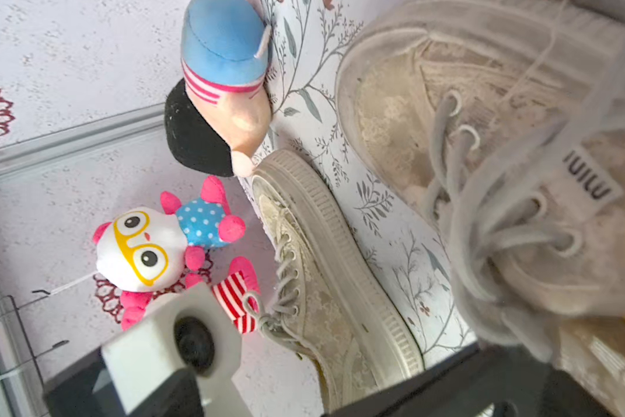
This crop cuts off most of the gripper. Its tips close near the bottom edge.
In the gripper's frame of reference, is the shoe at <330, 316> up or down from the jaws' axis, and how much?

Down: 16.8cm.

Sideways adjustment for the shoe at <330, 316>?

Left: 3.7cm.

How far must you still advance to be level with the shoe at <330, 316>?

~18.8cm.

